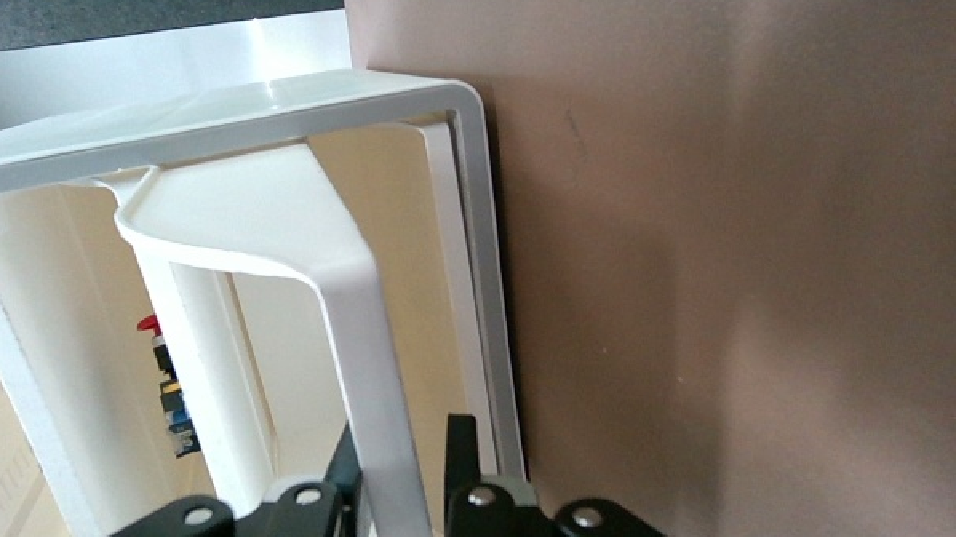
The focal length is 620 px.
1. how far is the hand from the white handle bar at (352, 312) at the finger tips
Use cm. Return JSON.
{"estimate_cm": 6.1}
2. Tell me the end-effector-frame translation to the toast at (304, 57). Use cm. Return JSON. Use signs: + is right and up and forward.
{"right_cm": null, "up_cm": null, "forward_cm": null}
